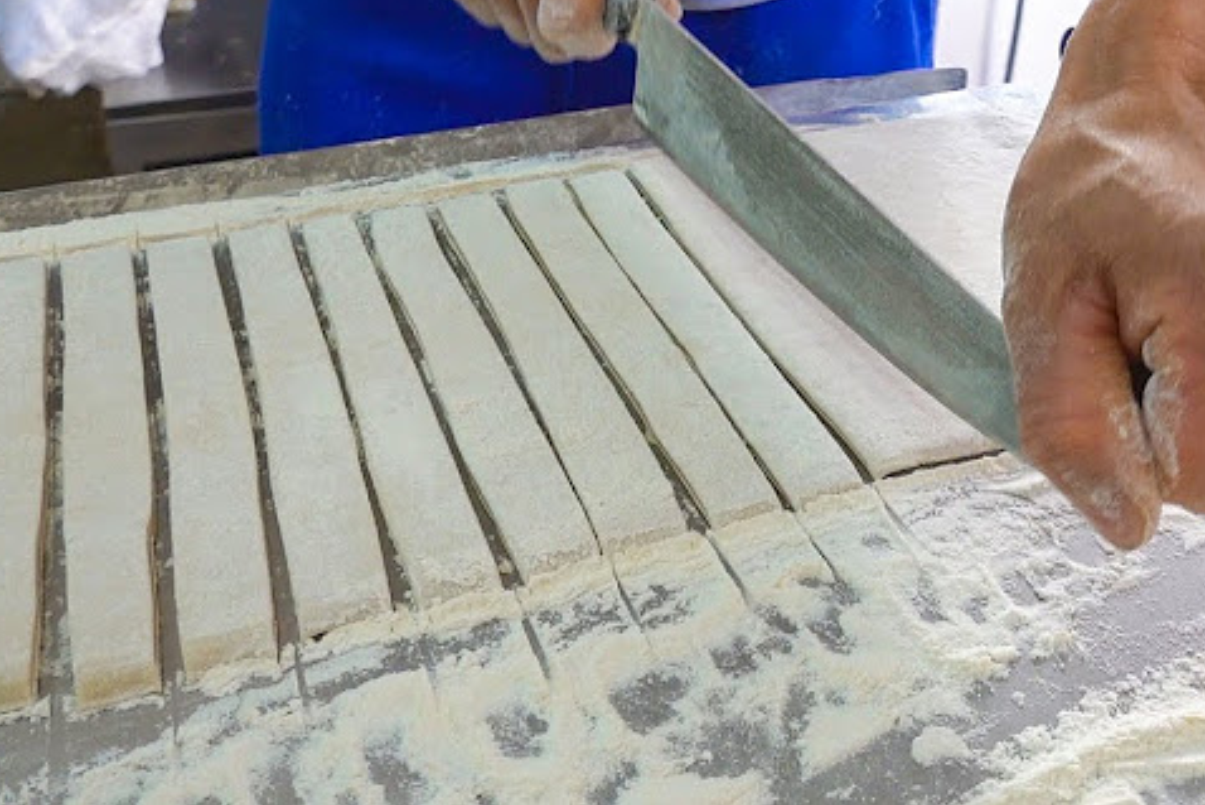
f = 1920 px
Based on this photo, what's the distance between the flour-covered dough strip @ 107,480 and the blue trousers @ 472,71? Use cm. Reply in plain English.
The distance separating the flour-covered dough strip @ 107,480 and the blue trousers @ 472,71 is roughly 41.1 centimeters.
Depth reading at the blue trousers @ 472,71? Use cm. Reply in plain English.
In camera coordinates, the blue trousers @ 472,71 has a depth of 119.3 centimeters.
the depth at the flour-covered dough strip @ 107,480? Use cm. Reply in plain English.
The flour-covered dough strip @ 107,480 appears at a camera distance of 86.9 centimeters.
In three-dimensional space, how far apart are the large cleaver knife @ 812,215 and the spot at pixel 331,473? Use cm. Reply in plain English.
Between the large cleaver knife @ 812,215 and the spot at pixel 331,473, the distance is 24.9 centimeters.
Let me know the depth of the spot at pixel 99,46. Use cm. Reply in plain English.
The camera is separated from the spot at pixel 99,46 by 178.2 centimeters.
Judging from the image, how far is the spot at pixel 210,622 from the spot at pixel 961,463? Use cm. Reply in plain English.
The estimated distance from the spot at pixel 961,463 to the spot at pixel 210,622 is 34.9 centimeters.
How far away does the large cleaver knife @ 812,215 sit from the point where this was shot? Use cm. Reply in plain English.
The large cleaver knife @ 812,215 appears at a camera distance of 84.9 centimeters.
Along the viewing direction, how far away is the spot at pixel 210,622? Use cm. Reply in plain English.
The camera sees the spot at pixel 210,622 at a depth of 80.4 centimeters.
